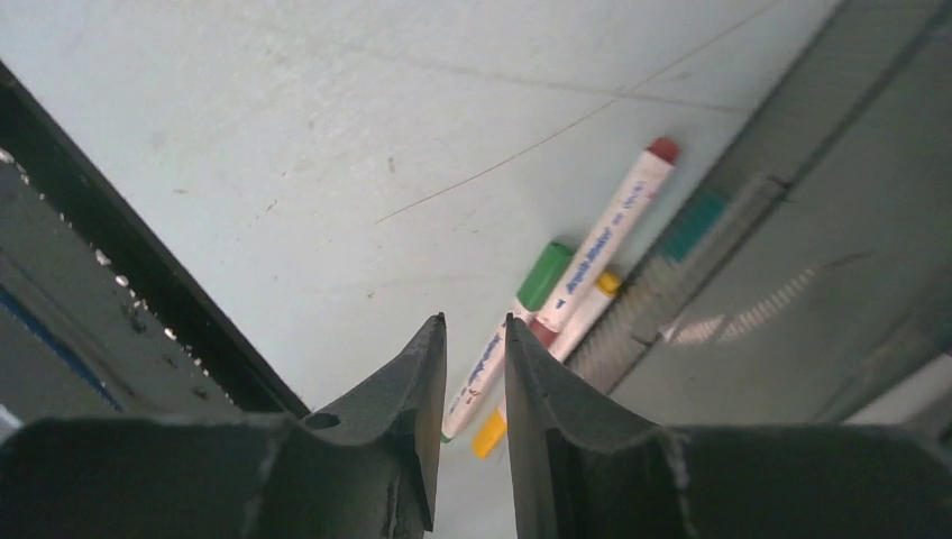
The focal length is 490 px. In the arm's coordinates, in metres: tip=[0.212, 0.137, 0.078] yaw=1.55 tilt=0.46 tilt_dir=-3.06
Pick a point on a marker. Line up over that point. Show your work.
Marker: at (554, 261)
Going straight down, the gripper lands at: (484, 240)
Error right in the image ≈ 0.030 m
Error up in the image ≈ -0.006 m
Image right, in the arm's axes = (cos(yaw), sin(yaw)) = (cos(1.55), sin(1.55)) = (0.021, 1.000)
Image up, in the arm's axes = (-sin(yaw), cos(yaw)) = (-1.000, 0.021)
Move = error right × image right + error up × image up = 0.030 × (0.021, 1.000) + (-0.006) × (-1.000, 0.021) = (0.007, 0.030) m
Target = tip + move = (0.212, 0.137) + (0.007, 0.030) = (0.219, 0.167) m
Distance to move = √(0.007² + 0.030²) = 0.031 m
Lined up before moving (within 0.02 m)? 0.031 ≥ 0.02, so no
